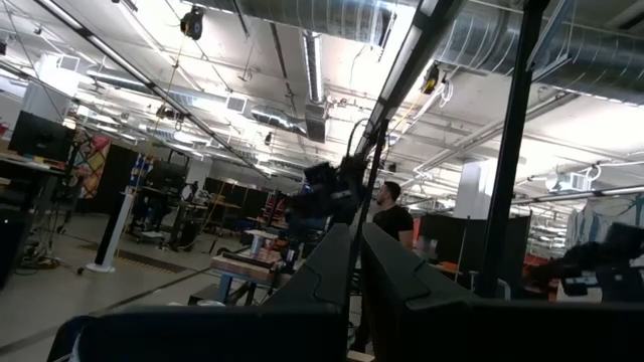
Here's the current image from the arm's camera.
**Question:** Give me the range from the camera to pixel (266, 170). Roughly is fine. Don't use digits.
**Answer:** five hundred thirty-four centimetres

**Question:** depth check: pixel (260, 75) beyond pixel (168, 231)? Reply YES or NO.
**Answer:** NO

**Question:** Quick one: depth of pixel (122, 260)? Roughly is fine. Don't use digits.
**Answer:** three hundred eighty-one centimetres

**Question:** Give the 3D distance separating pixel (323, 136) and pixel (260, 75). Roughly is fine. Don't use digits.
**Answer:** one hundred thirty-two centimetres

**Question:** Tell me the distance from the viewpoint to pixel (262, 159). Roughly is fine. Don't use digits.
**Answer:** five hundred thirty-nine centimetres

